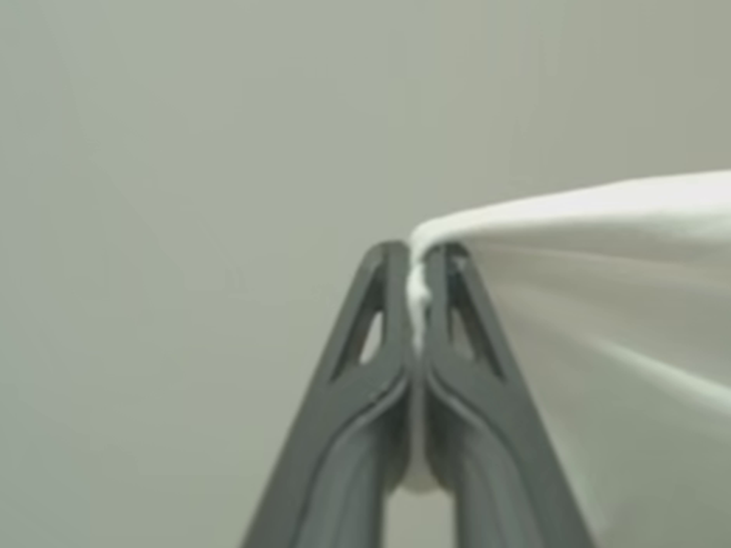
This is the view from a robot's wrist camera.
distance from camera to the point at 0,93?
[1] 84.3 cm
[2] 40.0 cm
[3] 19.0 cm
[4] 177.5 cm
[2]
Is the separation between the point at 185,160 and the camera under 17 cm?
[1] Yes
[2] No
[2]
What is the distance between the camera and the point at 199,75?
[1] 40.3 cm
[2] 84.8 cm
[1]
